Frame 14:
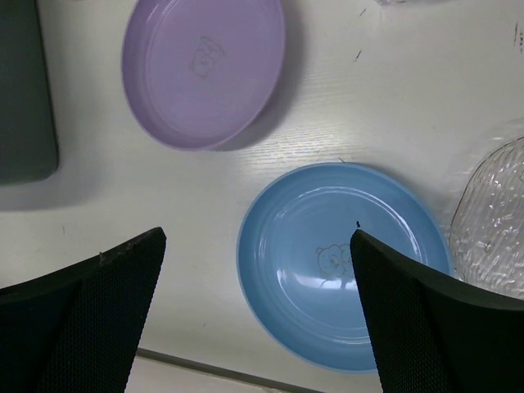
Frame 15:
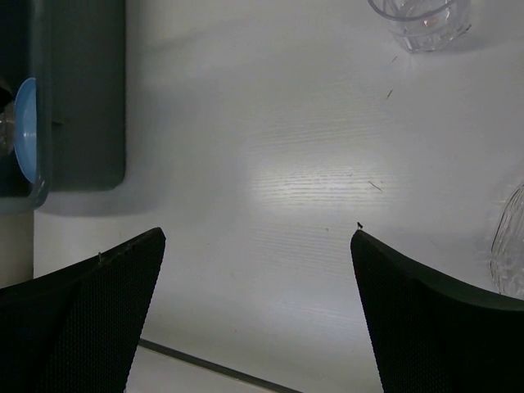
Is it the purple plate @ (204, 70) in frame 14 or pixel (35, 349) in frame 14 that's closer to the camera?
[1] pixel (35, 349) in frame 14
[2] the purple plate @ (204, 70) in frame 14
1

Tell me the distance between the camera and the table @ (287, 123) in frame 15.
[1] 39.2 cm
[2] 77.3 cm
1

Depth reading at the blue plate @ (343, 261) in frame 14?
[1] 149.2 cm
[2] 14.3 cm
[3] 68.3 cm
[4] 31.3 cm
4

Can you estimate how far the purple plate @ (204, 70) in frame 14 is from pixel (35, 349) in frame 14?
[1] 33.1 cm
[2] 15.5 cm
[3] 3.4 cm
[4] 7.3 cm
1

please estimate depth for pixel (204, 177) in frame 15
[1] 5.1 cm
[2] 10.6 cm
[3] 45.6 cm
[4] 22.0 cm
3

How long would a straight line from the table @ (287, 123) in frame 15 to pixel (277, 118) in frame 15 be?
1.6 cm

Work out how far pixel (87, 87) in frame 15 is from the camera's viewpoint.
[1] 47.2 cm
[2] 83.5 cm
1

